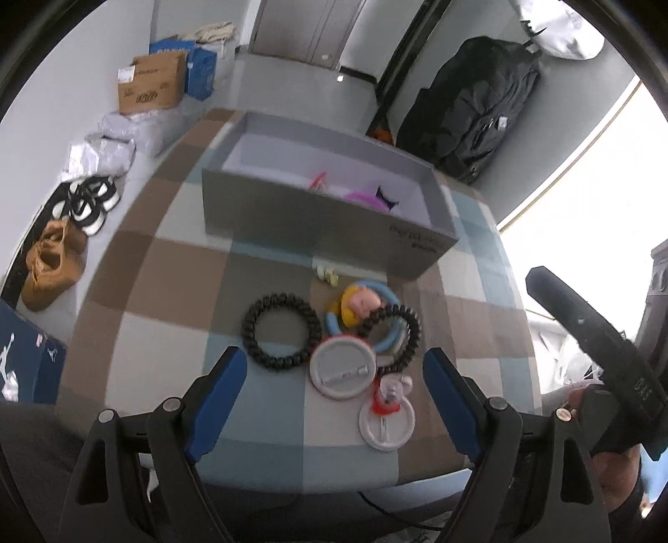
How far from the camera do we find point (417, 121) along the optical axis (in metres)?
0.51

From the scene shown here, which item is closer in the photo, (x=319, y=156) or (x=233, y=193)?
(x=233, y=193)

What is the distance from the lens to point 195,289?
0.507 ft

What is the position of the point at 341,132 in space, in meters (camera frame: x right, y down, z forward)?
(0.007, -0.133, 0.196)

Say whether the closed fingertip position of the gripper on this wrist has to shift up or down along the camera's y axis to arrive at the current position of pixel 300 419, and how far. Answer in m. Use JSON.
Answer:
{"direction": "down", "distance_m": 0.045}

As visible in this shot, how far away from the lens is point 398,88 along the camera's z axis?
78.9 cm

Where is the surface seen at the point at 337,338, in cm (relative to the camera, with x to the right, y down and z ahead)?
(0.2, 3.1, 15.0)

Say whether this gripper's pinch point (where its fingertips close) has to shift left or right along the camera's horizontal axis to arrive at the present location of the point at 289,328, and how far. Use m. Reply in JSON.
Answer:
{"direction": "left", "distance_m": 0.028}

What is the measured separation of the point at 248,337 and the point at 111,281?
11.3 centimetres

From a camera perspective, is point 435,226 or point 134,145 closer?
point 435,226

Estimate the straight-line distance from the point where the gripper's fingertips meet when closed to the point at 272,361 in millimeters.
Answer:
39

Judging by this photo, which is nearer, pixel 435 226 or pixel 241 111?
pixel 435 226

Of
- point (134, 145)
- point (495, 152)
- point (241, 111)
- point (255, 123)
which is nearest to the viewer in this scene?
point (255, 123)

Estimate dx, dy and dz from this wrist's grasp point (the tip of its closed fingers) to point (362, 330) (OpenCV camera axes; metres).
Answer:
(0.018, -0.007, 0.026)

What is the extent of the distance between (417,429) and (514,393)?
0.13 metres

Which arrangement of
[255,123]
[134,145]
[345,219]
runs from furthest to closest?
1. [134,145]
2. [255,123]
3. [345,219]

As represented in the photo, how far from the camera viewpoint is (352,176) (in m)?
0.23

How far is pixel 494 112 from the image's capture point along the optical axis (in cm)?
34.0

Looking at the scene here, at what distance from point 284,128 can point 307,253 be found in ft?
0.38

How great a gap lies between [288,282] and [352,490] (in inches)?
5.89

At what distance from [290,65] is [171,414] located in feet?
7.95

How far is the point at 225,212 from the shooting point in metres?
0.16

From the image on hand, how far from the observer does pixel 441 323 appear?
0.21 meters

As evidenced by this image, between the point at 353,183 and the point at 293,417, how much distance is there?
0.21 meters

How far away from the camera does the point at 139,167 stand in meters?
0.66

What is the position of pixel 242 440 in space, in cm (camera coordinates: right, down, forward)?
(-5.2, 8.9, 12.1)

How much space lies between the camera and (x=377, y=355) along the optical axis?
0.580 feet
